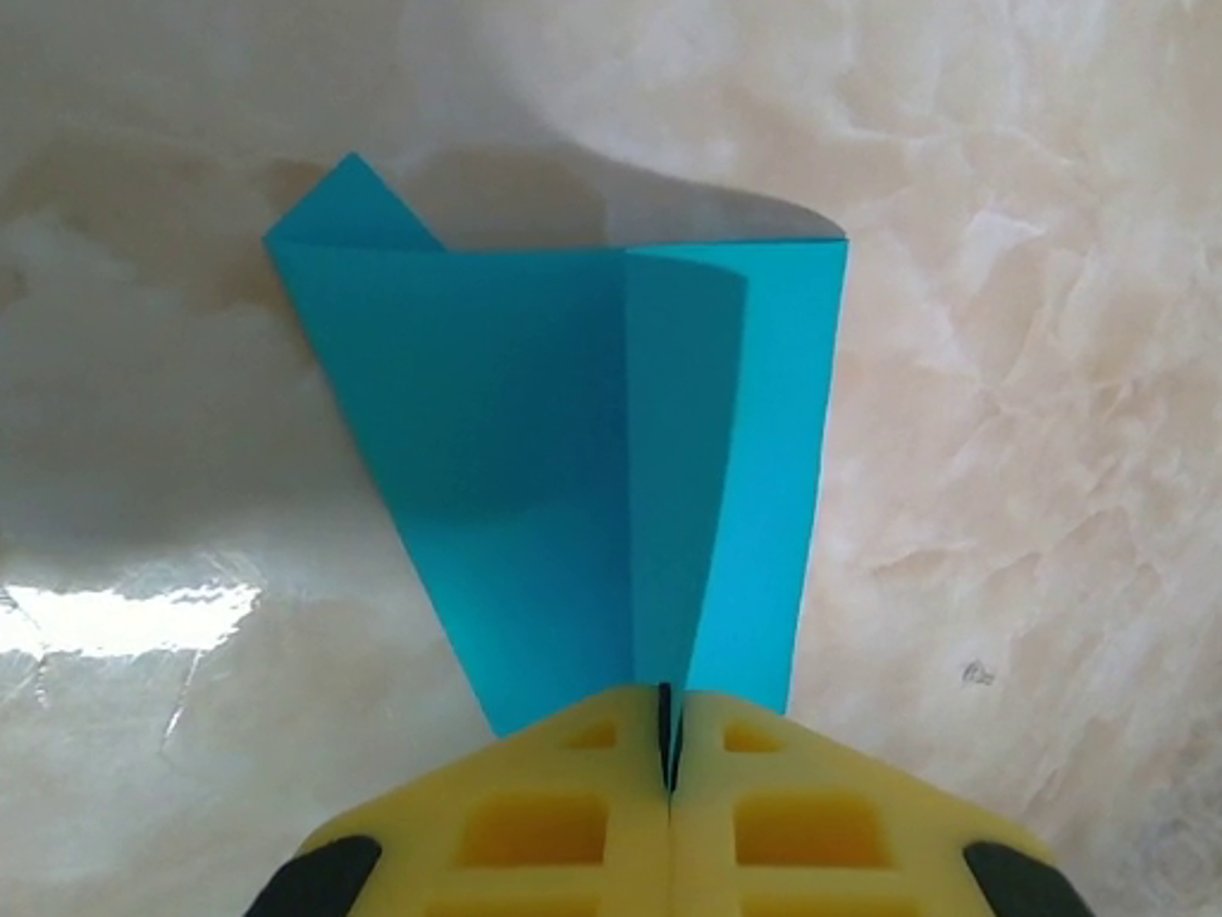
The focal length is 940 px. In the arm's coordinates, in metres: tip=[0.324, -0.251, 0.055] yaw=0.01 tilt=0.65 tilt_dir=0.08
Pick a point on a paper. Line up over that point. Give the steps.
Paper: at (588, 426)
Going straight down, the gripper lands at: (497, 568)
Gap right in the picture ~ 0.014 m
Gap up in the picture ~ 0.017 m
Picture right, in the arm's axes = (cos(yaw), sin(yaw)) = (cos(0.01), sin(0.01)) = (1.000, 0.010)
Picture up, in the arm's axes = (-sin(yaw), cos(yaw)) = (-0.010, 1.000)
Move = gap right * picture right + gap up * picture up = 0.014 * (1.000, 0.010) + 0.017 * (-0.010, 1.000) = (0.014, 0.017) m
Goal = tip + move = (0.324, -0.251) + (0.014, 0.017) = (0.338, -0.234) m
Distance to move = sqrt(0.014**2 + 0.017**2) = 0.022 m
Already lined up (within 0.02 m)? 0.022 >= 0.02, so no
